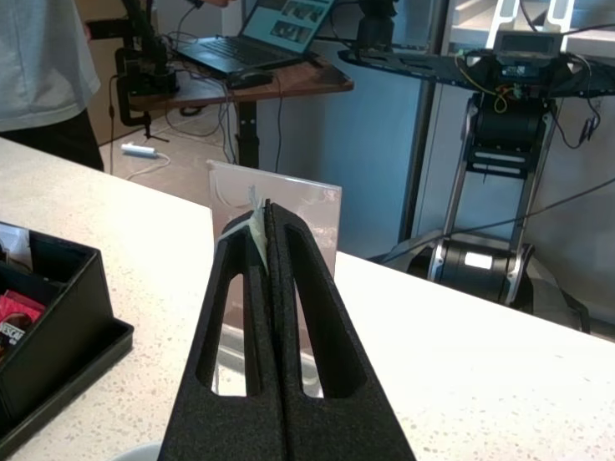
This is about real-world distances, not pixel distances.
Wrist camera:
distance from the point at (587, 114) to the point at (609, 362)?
Measured in 3D, the distance from the point at (587, 114) to the point at (609, 362) is 954 mm.
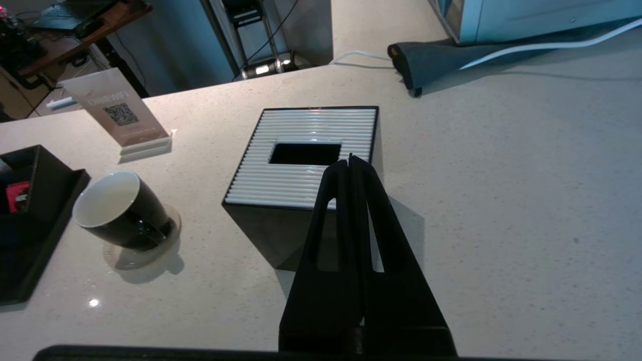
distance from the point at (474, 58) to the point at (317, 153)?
Measured in 3D, the distance from the point at (474, 58) to the point at (317, 153) is 386 mm.
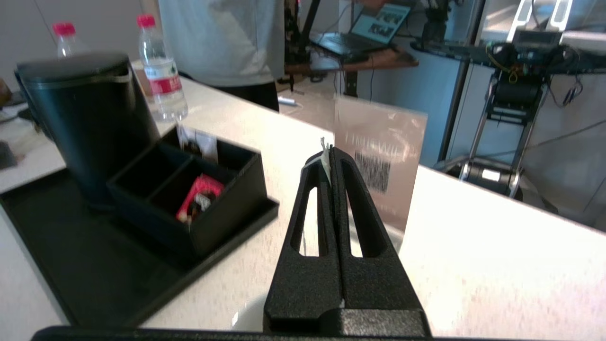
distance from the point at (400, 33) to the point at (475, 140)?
Measured in 3D, the distance from the point at (400, 33) to the point at (475, 140) is 522 mm.
